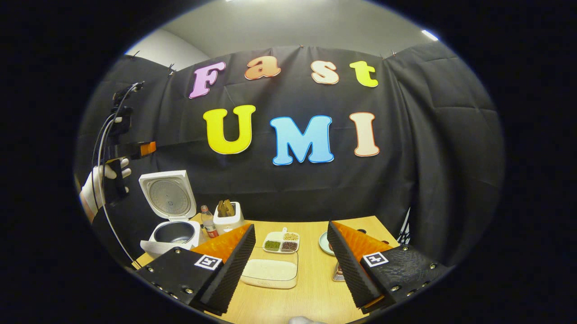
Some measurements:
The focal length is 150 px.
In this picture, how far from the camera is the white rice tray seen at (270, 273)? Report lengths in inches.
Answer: ~14.4 in
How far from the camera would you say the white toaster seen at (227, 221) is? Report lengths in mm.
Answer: ~492 mm
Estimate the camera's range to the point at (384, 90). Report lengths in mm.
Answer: ~734 mm
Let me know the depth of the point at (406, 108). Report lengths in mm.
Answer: ~675 mm
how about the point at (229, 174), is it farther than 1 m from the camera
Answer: No
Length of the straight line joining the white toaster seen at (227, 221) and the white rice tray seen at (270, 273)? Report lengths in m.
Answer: ~0.279 m
